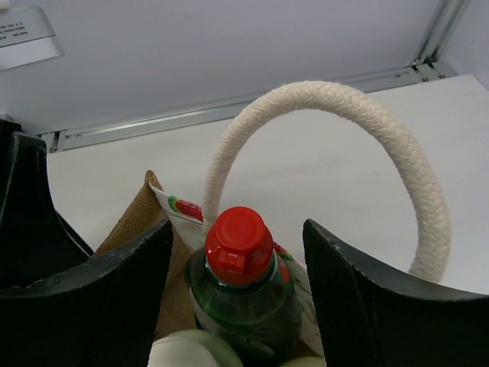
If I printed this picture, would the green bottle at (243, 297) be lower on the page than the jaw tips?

yes

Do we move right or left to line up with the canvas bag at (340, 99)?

right

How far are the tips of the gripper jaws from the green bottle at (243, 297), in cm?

3.4

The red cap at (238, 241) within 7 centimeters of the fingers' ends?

yes

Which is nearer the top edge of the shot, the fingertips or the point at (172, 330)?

the fingertips

